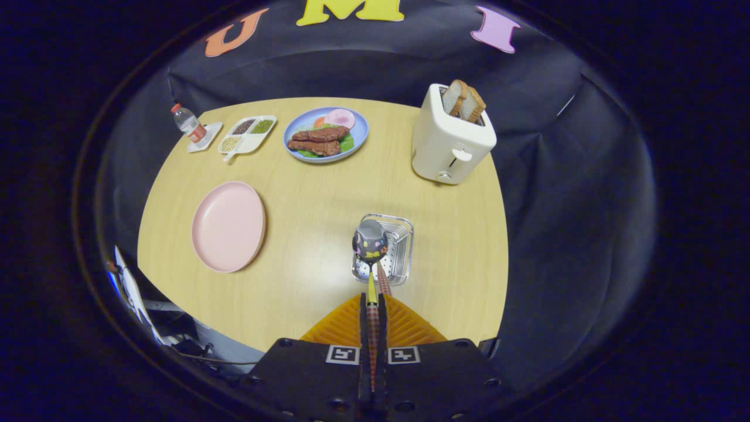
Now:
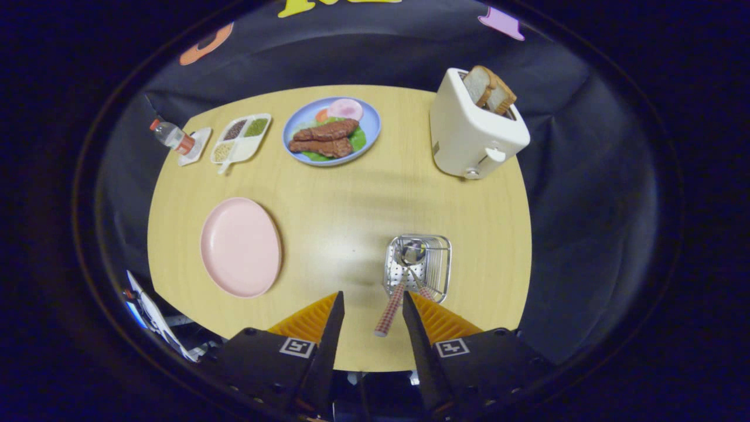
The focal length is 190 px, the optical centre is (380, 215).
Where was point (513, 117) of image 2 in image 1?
[483, 123]
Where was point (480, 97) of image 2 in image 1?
[453, 106]
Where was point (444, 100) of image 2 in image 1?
[423, 112]
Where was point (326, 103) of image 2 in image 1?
[325, 111]
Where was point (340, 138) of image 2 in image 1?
[331, 141]
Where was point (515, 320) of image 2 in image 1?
[493, 328]
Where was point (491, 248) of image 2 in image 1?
[464, 248]
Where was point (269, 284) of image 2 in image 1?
[247, 261]
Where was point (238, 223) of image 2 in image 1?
[232, 204]
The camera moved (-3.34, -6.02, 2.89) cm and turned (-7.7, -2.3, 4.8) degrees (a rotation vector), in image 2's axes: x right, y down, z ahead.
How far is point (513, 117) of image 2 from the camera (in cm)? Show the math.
Match in image 1: (483, 123)
Lens distortion: too large to triangulate
Estimated depth ≈ 20.3 cm
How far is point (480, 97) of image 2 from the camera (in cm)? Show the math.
Match in image 1: (453, 106)
Lens distortion: too large to triangulate
Estimated depth ≈ 20.9 cm
